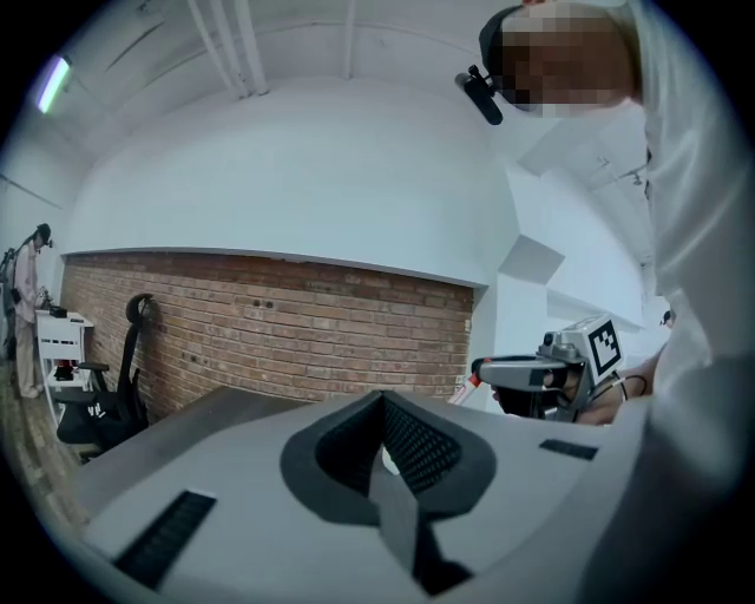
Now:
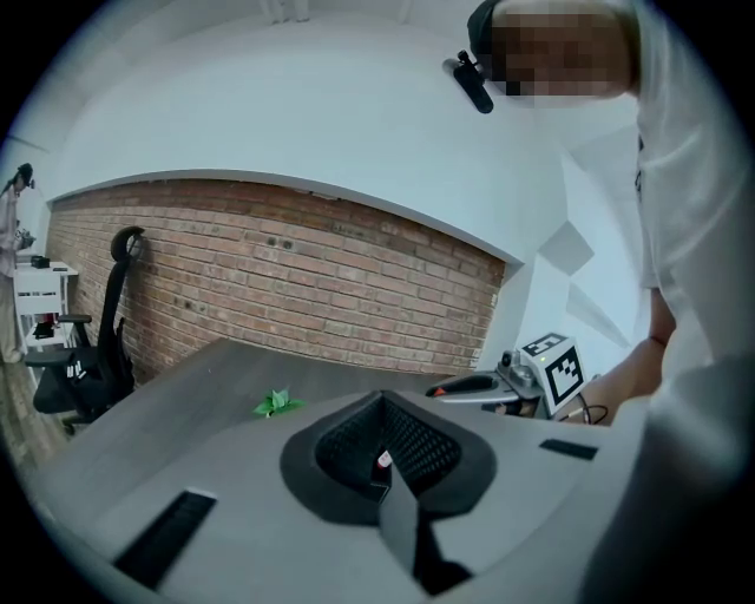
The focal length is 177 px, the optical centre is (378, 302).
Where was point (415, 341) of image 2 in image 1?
[392, 377]
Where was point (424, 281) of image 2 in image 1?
[391, 320]
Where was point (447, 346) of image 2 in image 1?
[426, 377]
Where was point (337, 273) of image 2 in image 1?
[313, 324]
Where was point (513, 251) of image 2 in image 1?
[472, 277]
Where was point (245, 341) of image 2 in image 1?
[242, 388]
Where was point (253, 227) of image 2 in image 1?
[240, 292]
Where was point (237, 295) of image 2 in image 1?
[233, 349]
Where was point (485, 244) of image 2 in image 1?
[442, 277]
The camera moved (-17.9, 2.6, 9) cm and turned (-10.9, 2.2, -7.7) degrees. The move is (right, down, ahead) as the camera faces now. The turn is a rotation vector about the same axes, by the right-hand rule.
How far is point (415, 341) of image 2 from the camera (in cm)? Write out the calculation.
In image 1: (392, 377)
Lens distortion: small
With the camera's turn undone = (392, 377) rotated by (10.9, -2.2, 7.7) degrees = (377, 341)
Disparity in x = 377 − 415 = -38 px
Pixels from centre = 377 − 378 = -1 px
Depth = (focal length × move right − pixels from centre × move ahead) / disparity = (177 × (-17.9) − (-1) × 9) / (-38) = (-3168.3 − (-9)) / (-38) = -3159.3 / (-38) = 83.1 cm
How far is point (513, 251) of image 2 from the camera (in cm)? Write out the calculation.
In image 1: (472, 277)
Lens distortion: too large to triangulate
Estimated depth ≈ 70.9 cm
